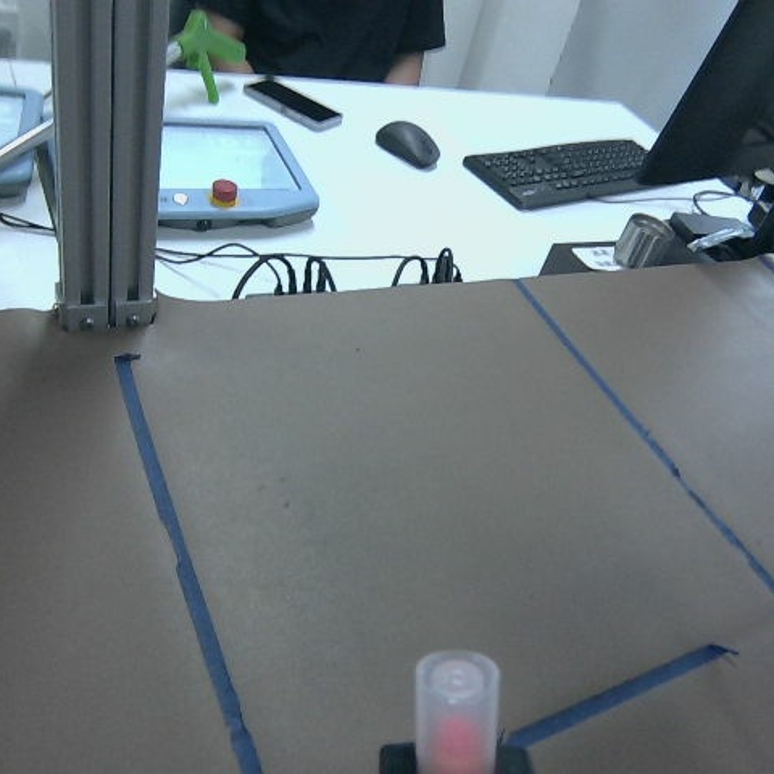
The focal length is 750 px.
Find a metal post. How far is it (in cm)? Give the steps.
Position in the image: (97, 160)
Endpoints: (57, 165), (158, 165)
Size in pixels = 158 - 57 = 101 px
Physical size ≈ 6.1 cm
Depth = focal length × physical size / size in pixels = 750 × 6.1 / 101 = 45.3 cm
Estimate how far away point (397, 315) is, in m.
0.762
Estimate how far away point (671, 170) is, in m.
0.873
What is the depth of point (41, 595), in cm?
42.6
